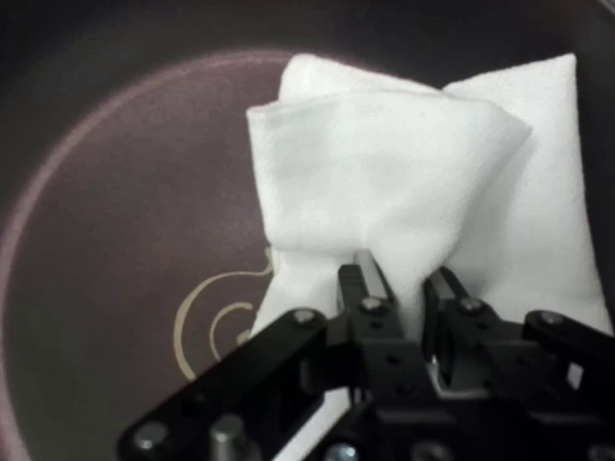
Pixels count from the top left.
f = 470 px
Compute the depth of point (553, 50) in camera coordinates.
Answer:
15.8cm
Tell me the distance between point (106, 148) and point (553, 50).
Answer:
17.6cm
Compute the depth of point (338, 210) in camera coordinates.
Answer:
16.0cm
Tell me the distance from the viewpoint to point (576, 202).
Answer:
15.8cm
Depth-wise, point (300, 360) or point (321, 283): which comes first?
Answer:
point (300, 360)
